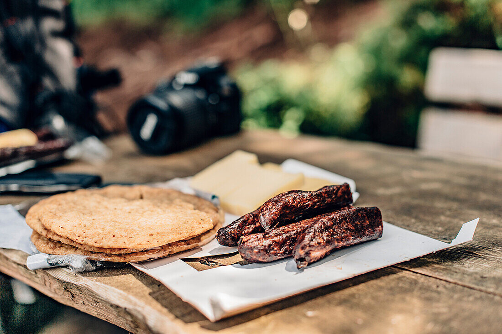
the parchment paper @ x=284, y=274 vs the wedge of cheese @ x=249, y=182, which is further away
The wedge of cheese
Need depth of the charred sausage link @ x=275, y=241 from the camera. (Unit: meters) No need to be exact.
About 0.40 m
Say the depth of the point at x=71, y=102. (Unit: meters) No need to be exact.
About 0.75 m
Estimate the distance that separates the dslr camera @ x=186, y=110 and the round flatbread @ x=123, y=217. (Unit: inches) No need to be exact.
About 11 in
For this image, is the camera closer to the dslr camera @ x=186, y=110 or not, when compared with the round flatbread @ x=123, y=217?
No
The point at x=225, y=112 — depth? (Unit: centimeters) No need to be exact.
About 80 cm
